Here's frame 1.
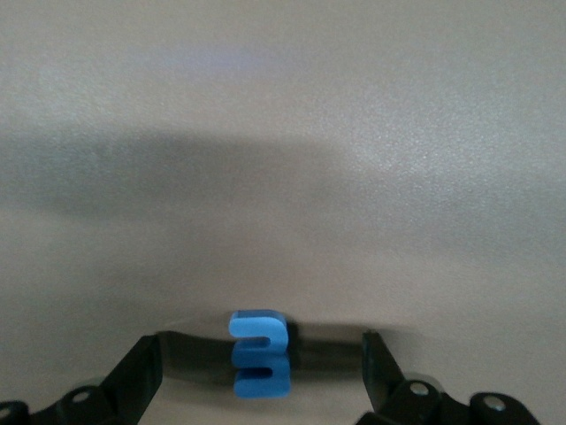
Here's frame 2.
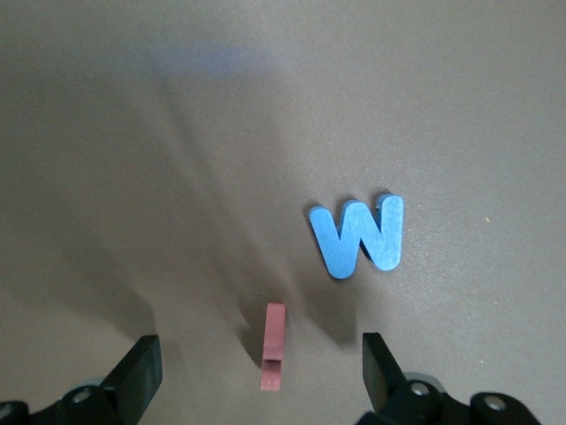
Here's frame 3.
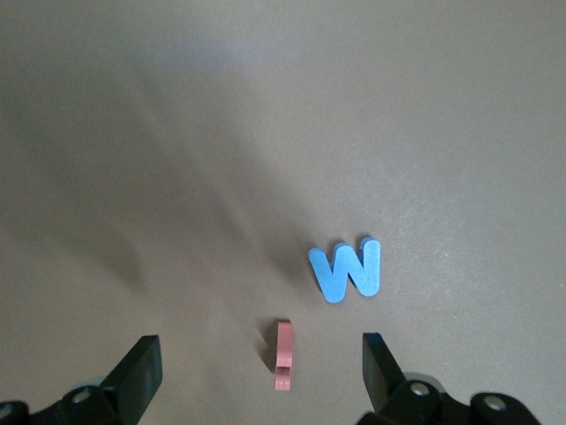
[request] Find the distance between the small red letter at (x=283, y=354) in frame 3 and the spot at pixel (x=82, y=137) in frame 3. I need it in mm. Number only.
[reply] 161
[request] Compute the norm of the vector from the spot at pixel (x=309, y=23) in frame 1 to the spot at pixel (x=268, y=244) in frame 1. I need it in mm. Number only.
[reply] 88
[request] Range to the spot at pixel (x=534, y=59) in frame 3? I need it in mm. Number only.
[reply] 181
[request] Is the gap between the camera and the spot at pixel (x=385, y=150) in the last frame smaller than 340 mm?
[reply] yes
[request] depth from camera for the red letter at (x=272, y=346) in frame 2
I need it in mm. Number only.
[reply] 144
